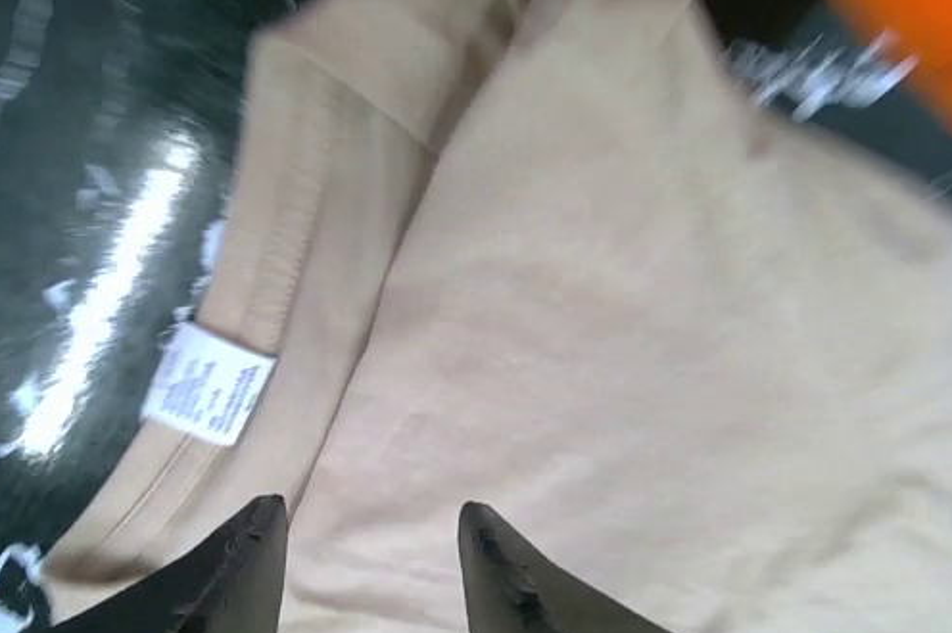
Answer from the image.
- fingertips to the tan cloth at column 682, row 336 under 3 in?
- No
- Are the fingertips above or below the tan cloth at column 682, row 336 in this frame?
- Below
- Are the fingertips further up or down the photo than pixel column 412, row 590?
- Up
